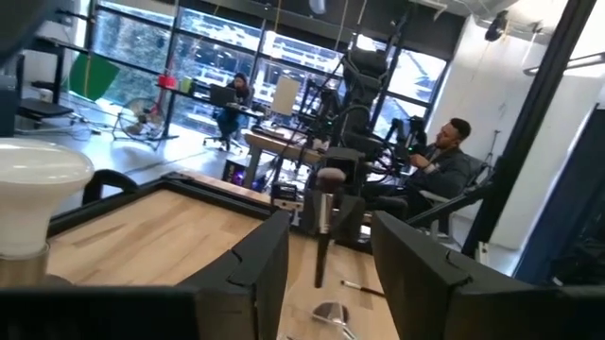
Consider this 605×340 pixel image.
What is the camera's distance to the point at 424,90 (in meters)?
4.228

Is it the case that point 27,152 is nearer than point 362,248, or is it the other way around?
point 27,152

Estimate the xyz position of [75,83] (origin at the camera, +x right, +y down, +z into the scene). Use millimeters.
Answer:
(-3182, -1241, 4201)

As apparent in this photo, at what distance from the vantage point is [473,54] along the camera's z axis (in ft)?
12.685

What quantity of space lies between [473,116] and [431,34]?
1.251m

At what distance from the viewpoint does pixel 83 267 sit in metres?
0.399

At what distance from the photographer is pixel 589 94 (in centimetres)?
317.7

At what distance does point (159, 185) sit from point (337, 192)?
0.489m

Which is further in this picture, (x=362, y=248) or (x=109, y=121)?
(x=109, y=121)

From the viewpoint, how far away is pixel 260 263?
0.067 metres

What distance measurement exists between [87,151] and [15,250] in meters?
3.564

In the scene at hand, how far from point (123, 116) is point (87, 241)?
4.261 meters

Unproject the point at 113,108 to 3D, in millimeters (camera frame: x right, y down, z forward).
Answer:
(-2729, -929, 4347)

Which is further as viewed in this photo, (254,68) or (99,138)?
(254,68)

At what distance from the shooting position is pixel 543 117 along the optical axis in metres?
0.612

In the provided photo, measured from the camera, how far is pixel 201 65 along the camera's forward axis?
437.2cm

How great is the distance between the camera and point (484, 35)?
12.487ft

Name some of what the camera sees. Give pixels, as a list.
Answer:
- seated person (446, 170)
